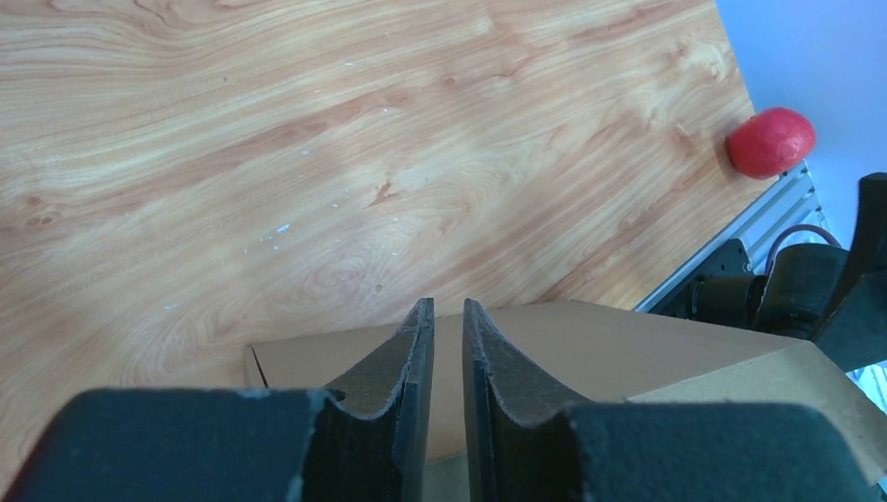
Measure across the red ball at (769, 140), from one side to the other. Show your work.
Physical size ≈ 7.1 cm
Edges: (753, 116), (789, 170)
Apparent size = √((789 − 753)² + (170 − 116)²) = 65 px
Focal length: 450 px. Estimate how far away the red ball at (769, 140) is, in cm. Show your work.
Depth = focal length × physical size / apparent size = 450 × 7.1 / 65 = 49.2 cm
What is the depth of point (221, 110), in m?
0.282
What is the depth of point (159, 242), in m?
0.261
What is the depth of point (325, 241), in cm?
30.6
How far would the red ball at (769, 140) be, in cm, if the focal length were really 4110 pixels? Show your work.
Depth = focal length × physical size / apparent size = 4110 × 7.1 / 65 = 448.9 cm
